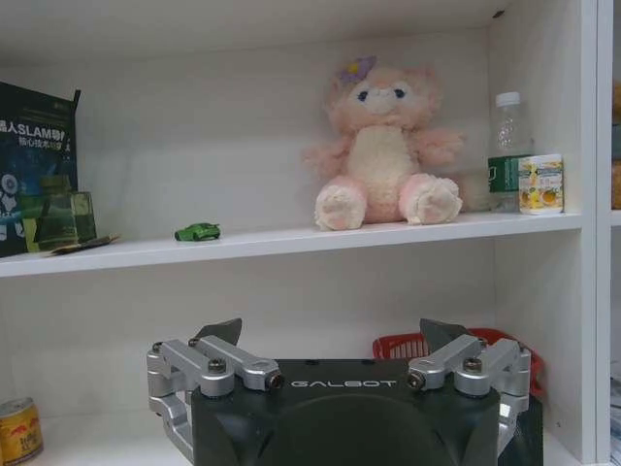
Can you estimate how far the small round tin located at [19, 429] is from the dark pen located at [82, 246] in millimetres? Format: JSON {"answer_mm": 331}
What's the camera depth reading for the small round tin located at [19, 429] in millimetres? Format: JSON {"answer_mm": 614}
What's the camera depth reading for the tiny green toy car located at [196, 232] in millimetres? Format: JSON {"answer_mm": 541}
